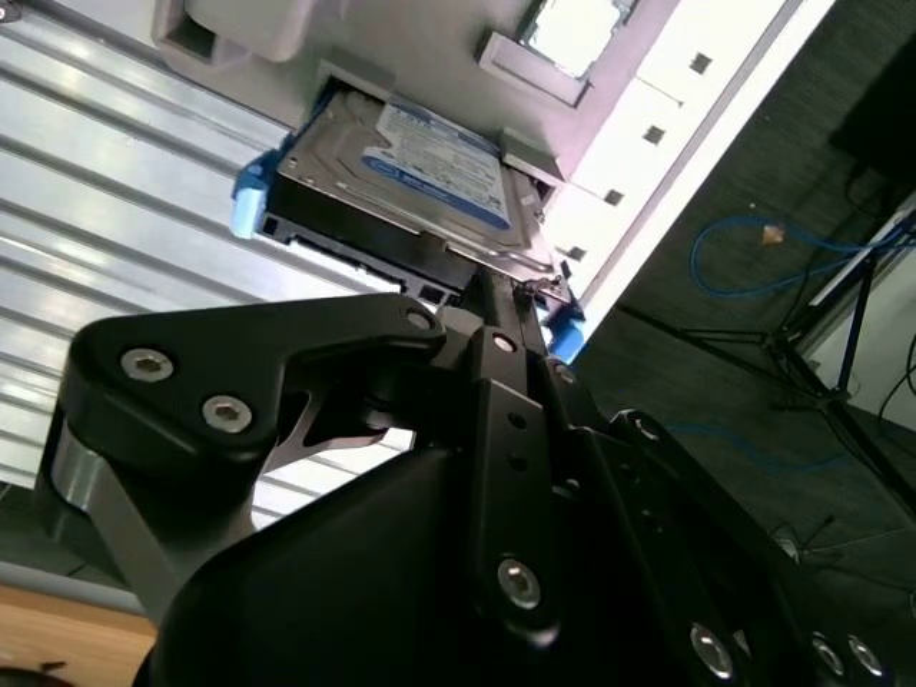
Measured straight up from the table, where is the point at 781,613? 271 mm
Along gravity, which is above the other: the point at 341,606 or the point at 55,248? The point at 341,606
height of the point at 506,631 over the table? 285 mm
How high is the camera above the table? 317 mm
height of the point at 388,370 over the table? 229 mm
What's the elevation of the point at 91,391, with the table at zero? 264 mm
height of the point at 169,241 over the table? 0 mm
